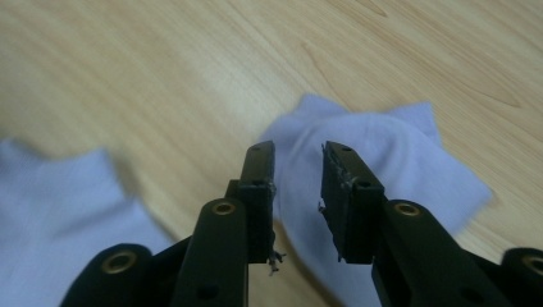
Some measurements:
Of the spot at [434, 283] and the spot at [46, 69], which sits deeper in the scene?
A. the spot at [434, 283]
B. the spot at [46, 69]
B.

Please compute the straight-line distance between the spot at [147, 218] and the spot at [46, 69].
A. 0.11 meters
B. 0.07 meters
A.

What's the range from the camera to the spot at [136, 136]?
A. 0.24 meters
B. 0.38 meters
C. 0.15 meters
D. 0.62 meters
C.

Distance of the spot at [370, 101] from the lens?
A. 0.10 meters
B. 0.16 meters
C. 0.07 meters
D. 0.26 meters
B.

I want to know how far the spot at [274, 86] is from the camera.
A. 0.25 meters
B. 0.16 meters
B.

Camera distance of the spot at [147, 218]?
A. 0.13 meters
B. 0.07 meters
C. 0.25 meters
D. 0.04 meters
A.

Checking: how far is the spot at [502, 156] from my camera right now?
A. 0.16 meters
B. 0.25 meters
A.

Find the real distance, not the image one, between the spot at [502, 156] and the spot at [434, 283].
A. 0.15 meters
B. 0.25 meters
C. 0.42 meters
A.

